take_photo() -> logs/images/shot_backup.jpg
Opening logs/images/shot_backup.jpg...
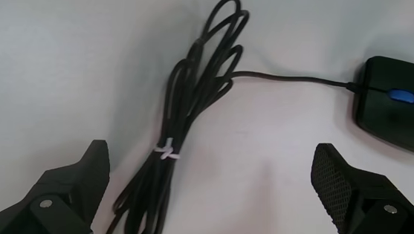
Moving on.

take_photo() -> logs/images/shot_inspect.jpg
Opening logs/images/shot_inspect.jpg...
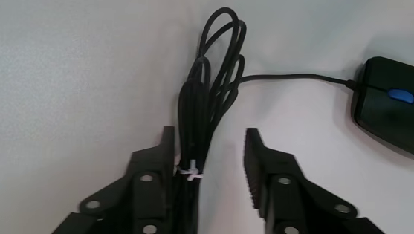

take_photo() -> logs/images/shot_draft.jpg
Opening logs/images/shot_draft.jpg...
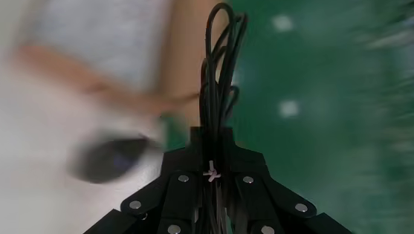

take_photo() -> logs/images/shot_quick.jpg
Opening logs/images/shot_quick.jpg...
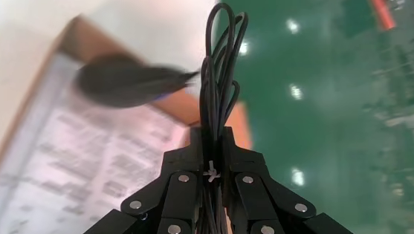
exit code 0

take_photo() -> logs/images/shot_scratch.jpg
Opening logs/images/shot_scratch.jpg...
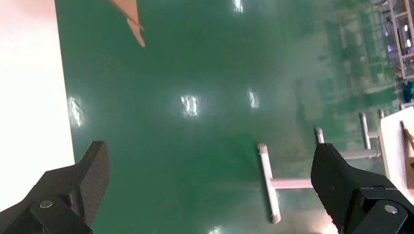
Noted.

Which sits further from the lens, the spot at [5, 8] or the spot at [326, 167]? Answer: Farther: the spot at [5, 8]
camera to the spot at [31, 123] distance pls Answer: Maybe 29.2 cm.
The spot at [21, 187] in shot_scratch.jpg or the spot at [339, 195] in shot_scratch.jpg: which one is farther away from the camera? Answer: The spot at [21, 187] in shot_scratch.jpg is further.
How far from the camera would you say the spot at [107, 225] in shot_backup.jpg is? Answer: 17.6 cm.
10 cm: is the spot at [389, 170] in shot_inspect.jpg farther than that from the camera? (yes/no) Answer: Yes
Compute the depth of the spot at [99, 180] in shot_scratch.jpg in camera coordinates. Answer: Maybe 12.8 cm.
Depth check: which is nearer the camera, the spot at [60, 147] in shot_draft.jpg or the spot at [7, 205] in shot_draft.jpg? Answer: The spot at [7, 205] in shot_draft.jpg.
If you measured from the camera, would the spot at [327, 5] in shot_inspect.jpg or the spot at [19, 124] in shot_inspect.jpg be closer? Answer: The spot at [19, 124] in shot_inspect.jpg is in front.
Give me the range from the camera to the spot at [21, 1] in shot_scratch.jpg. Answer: Close to 30.2 cm.
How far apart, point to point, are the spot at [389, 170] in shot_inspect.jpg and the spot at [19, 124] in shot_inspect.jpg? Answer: About 24.4 cm apart.
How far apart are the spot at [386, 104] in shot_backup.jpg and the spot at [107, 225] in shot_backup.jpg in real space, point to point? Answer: About 19.8 cm, straight-line.
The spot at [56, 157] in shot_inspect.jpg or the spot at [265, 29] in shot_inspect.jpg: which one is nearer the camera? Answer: The spot at [56, 157] in shot_inspect.jpg is in front.
